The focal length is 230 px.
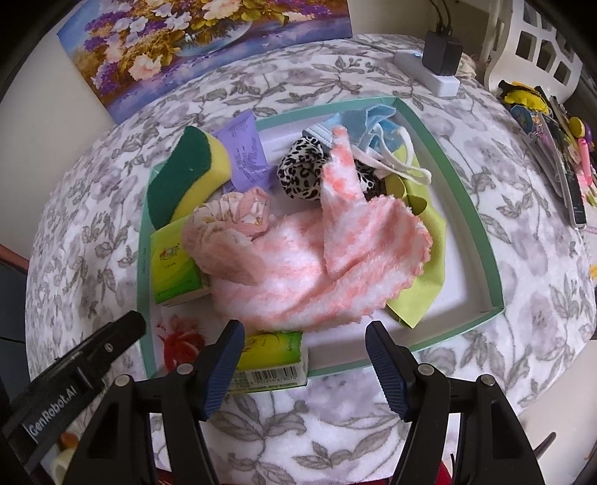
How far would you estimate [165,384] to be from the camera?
6.1 centimetres

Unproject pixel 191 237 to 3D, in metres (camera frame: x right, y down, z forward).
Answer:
(-0.071, -0.017, 0.134)

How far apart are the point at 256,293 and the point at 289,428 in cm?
11.2

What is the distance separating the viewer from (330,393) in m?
0.150

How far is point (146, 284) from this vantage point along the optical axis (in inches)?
7.16

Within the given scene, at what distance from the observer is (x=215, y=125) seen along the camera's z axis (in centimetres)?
25.7

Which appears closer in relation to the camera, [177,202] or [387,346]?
[387,346]

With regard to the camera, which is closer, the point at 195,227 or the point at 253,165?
the point at 195,227

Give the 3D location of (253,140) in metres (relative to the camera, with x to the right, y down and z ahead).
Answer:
(-0.046, -0.115, 0.189)

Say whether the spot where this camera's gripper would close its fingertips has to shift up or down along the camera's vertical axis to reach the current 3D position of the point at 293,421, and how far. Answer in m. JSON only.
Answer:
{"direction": "down", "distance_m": 0.086}

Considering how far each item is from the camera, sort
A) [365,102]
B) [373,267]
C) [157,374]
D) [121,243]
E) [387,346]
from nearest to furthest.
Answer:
[387,346]
[373,267]
[157,374]
[365,102]
[121,243]

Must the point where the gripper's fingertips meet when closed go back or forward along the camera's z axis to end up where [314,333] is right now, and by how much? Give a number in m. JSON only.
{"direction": "forward", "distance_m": 0.035}

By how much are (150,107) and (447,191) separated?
1.872 ft

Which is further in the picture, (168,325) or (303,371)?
(168,325)

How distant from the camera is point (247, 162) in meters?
0.185

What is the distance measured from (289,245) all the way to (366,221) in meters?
0.058

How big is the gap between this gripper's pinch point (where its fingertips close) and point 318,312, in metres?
0.016

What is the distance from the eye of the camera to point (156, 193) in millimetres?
188

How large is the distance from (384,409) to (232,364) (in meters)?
0.123

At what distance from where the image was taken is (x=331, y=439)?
5.43 inches

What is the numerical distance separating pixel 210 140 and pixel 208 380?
17.9cm

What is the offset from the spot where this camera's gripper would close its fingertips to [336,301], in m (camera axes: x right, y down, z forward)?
(0.020, -0.013, 0.009)

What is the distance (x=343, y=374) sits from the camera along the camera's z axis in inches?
6.03

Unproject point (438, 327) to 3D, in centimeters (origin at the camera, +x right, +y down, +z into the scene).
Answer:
(10.5, 5.0, 14.9)

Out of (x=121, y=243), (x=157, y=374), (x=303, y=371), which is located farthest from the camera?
(x=121, y=243)

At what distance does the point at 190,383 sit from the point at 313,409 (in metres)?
0.118

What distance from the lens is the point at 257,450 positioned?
0.464 ft
